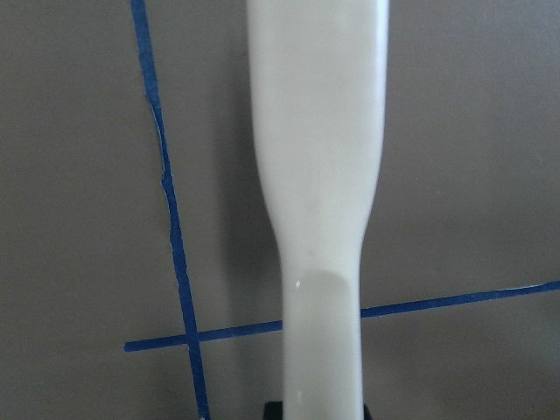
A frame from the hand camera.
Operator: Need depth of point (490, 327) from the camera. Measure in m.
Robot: 0.394 meters
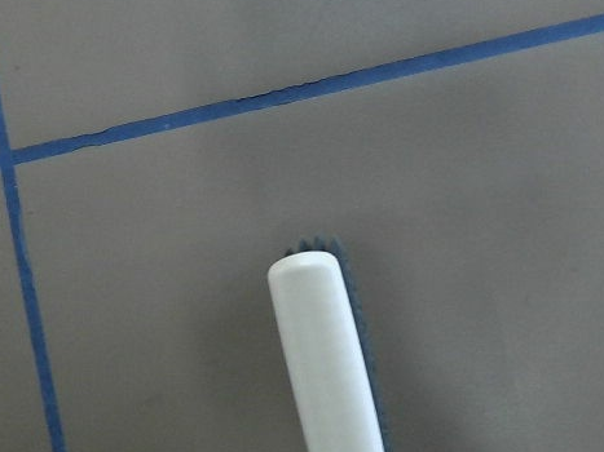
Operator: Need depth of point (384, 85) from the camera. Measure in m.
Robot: 0.360 meters
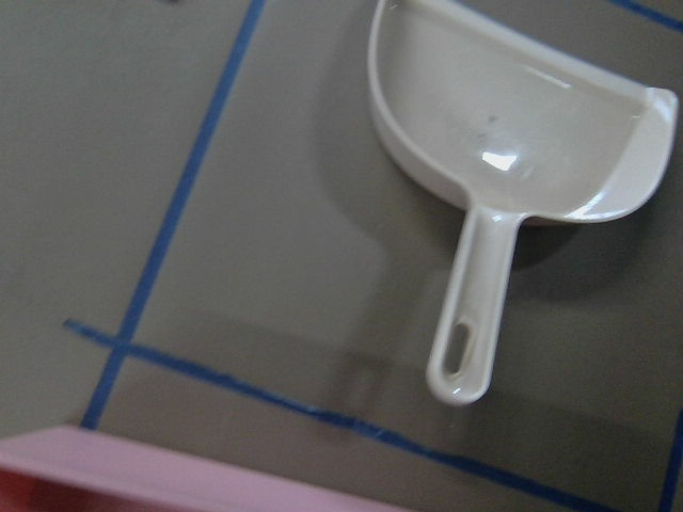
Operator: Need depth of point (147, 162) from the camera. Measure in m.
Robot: 0.342 meters
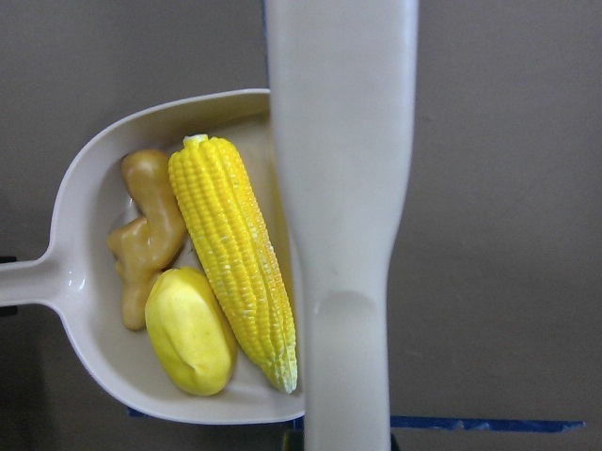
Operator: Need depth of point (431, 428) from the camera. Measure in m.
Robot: 0.344 meters
